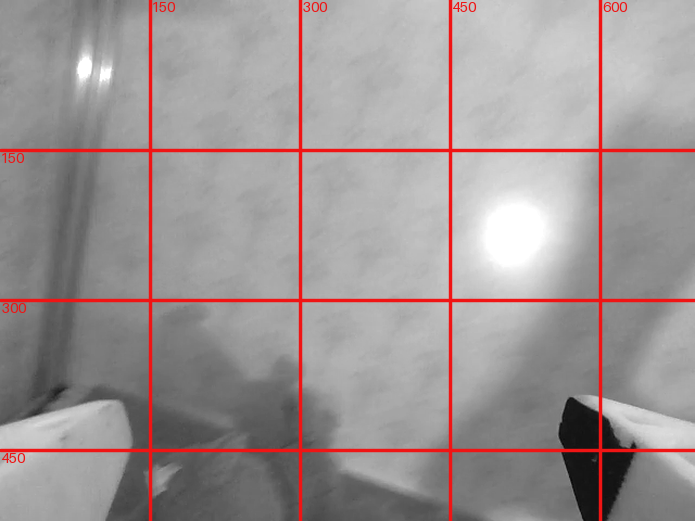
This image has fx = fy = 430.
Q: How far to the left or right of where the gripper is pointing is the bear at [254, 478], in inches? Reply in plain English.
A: The horizontal offset in the image from the tool tip to the bear at [254, 478] is 3.6 inches to the left.
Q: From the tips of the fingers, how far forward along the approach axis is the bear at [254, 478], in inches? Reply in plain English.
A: Projected onto the approach axis, the distance from the fingertips to the bear at [254, 478] comes to 8.5 inches.
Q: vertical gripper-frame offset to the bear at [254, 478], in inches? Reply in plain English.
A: In the gripper's frame, the bear at [254, 478] sits relative to its pointing line, up or down, at 12.0 inches down.
